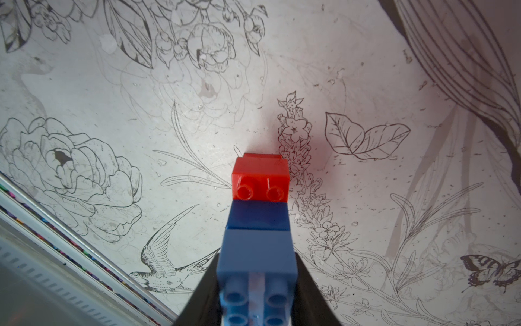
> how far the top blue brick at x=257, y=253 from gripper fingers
Around 2.2 cm.
